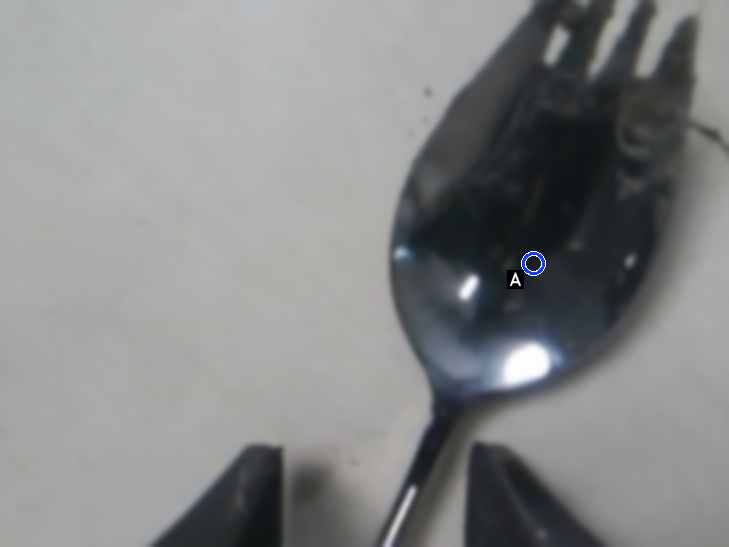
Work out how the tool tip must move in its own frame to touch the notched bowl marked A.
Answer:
Right: 0.023 m, up: 0.041 m and back: 0.001 m
